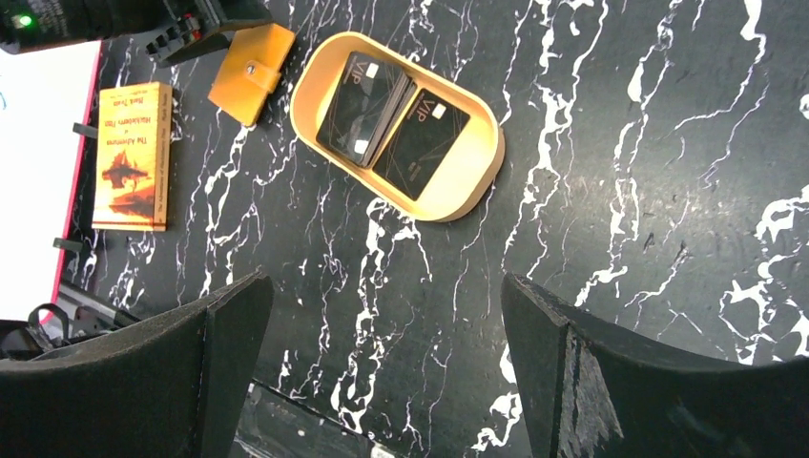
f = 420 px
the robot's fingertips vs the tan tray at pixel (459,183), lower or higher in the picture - lower
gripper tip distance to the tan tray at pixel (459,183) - 0.207 meters
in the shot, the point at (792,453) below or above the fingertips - below
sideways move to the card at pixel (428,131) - 0.031 meters to the right
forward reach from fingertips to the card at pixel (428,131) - 0.211 meters
